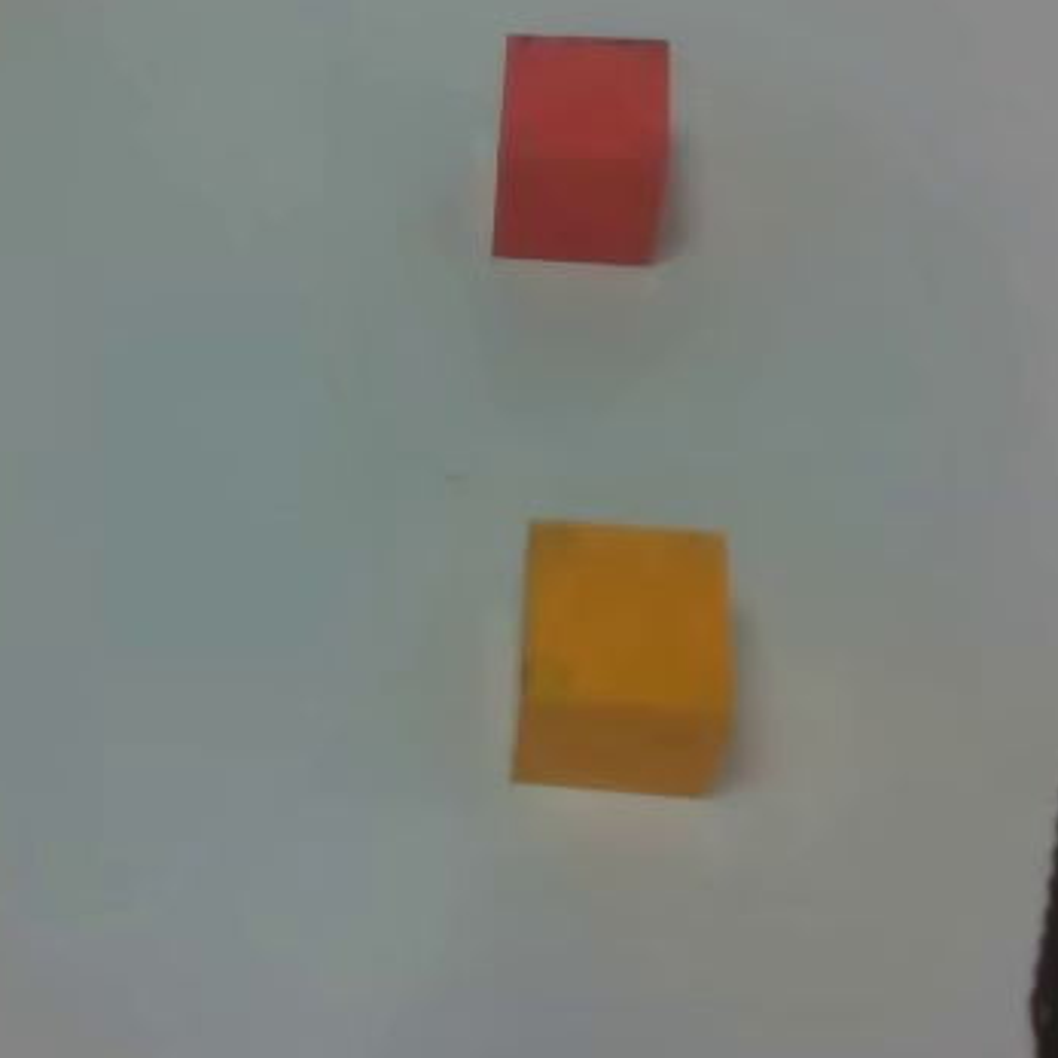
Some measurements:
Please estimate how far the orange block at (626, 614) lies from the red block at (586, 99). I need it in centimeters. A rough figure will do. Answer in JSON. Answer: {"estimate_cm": 14}
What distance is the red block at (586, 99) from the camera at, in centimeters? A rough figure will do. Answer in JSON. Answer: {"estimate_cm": 45}
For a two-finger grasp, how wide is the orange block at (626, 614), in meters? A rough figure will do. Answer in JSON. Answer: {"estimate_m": 0.04}
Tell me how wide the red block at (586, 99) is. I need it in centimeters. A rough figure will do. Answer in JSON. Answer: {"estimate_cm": 4}
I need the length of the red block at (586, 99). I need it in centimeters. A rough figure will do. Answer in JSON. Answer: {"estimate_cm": 6}
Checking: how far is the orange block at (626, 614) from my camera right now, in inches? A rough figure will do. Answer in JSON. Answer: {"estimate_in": 14}
